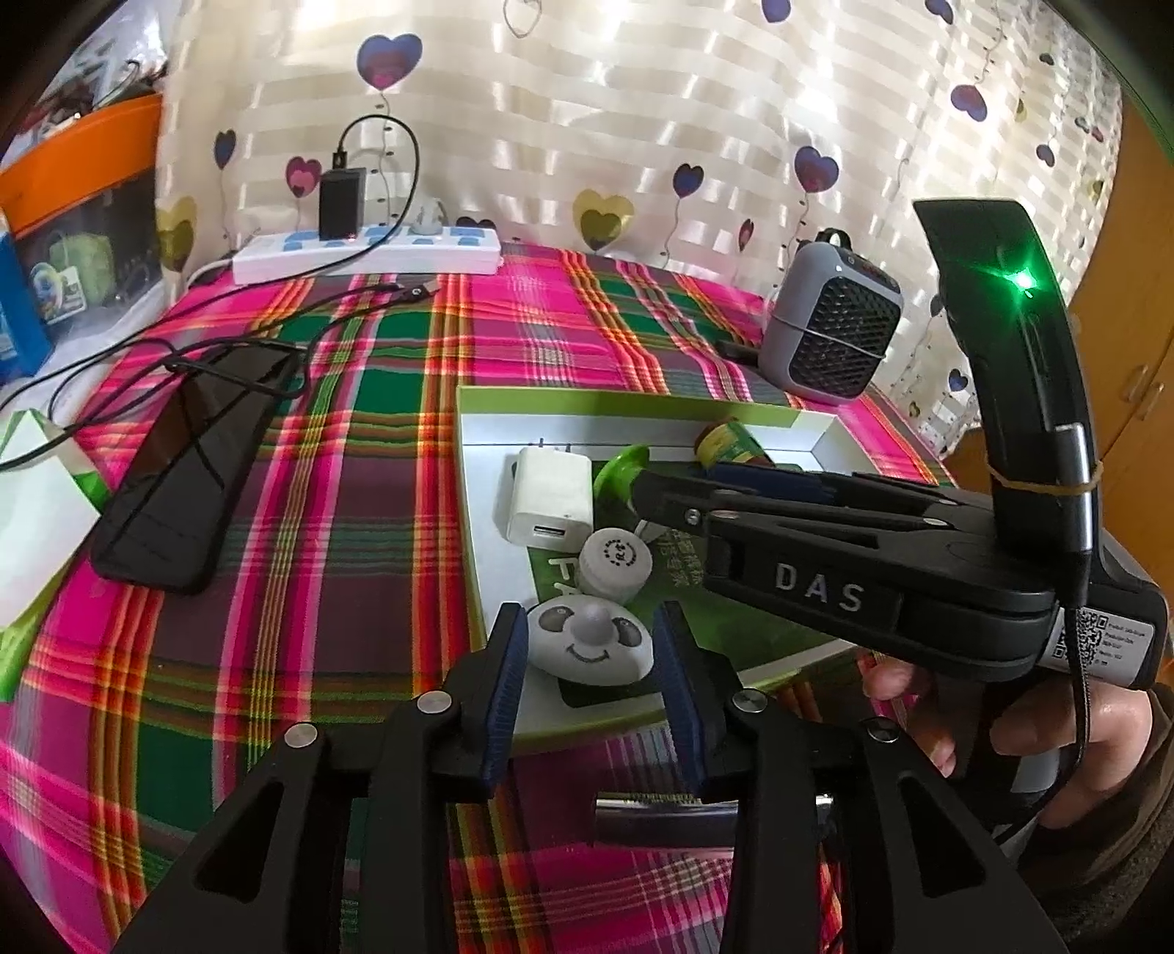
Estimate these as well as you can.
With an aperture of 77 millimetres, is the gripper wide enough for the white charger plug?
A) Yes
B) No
A
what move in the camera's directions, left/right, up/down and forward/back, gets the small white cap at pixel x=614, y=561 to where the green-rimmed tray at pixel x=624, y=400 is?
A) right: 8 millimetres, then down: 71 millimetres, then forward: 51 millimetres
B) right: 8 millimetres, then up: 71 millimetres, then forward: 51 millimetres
B
